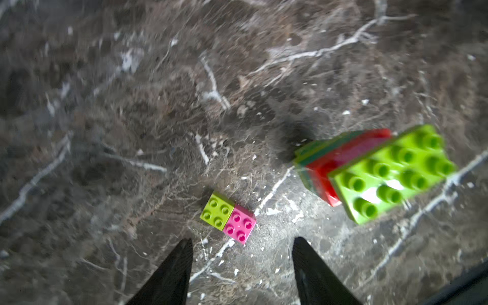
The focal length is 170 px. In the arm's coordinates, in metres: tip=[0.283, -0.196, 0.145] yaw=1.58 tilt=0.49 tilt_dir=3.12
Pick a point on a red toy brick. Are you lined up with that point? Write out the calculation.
Red toy brick: at (354, 148)
Where the gripper would land: (238, 191)
Offset right in the image ≈ 0.085 m
Offset up in the image ≈ 0.050 m
Image right, in the arm's axes = (cos(yaw), sin(yaw)) = (cos(1.58), sin(1.58)) = (-0.009, 1.000)
Image up, in the arm's axes = (-sin(yaw), cos(yaw)) = (-1.000, -0.009)
Move = offset right × image right + offset up × image up = 0.085 × (-0.009, 1.000) + 0.050 × (-1.000, -0.009) = (-0.051, 0.085) m
Goal = tip + move = (0.283, -0.196) + (-0.051, 0.085) = (0.232, -0.111) m
Length of the move = √((-0.051)² + 0.085²) = 0.099 m
Lined up (within 0.02 m)? 0.099 ≥ 0.02, so no
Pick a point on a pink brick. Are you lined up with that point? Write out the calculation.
Pink brick: at (239, 226)
Where the gripper would land: (238, 191)
Offset right in the image ≈ 0.002 m
Offset up in the image ≈ -0.036 m
Image right, in the arm's axes = (cos(yaw), sin(yaw)) = (cos(1.58), sin(1.58)) = (-0.009, 1.000)
Image up, in the arm's axes = (-sin(yaw), cos(yaw)) = (-1.000, -0.009)
Move = offset right × image right + offset up × image up = 0.002 × (-0.009, 1.000) + (-0.036) × (-1.000, -0.009) = (0.036, 0.002) m
Goal = tip + move = (0.283, -0.196) + (0.036, 0.002) = (0.319, -0.194) m
Length of the move = √(0.036² + 0.002²) = 0.036 m
Lined up (within 0.02 m)? 0.036 ≥ 0.02, so no
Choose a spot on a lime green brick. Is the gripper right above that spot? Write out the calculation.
Lime green brick: at (409, 164)
Where the gripper would land: (238, 191)
Offset right in the image ≈ 0.095 m
Offset up in the image ≈ 0.042 m
Image right, in the arm's axes = (cos(yaw), sin(yaw)) = (cos(1.58), sin(1.58)) = (-0.009, 1.000)
Image up, in the arm's axes = (-sin(yaw), cos(yaw)) = (-1.000, -0.009)
Move = offset right × image right + offset up × image up = 0.095 × (-0.009, 1.000) + 0.042 × (-1.000, -0.009) = (-0.043, 0.095) m
Goal = tip + move = (0.283, -0.196) + (-0.043, 0.095) = (0.240, -0.101) m
Length of the move = √((-0.043)² + 0.095²) = 0.104 m
Lined up (within 0.02 m)? 0.104 ≥ 0.02, so no
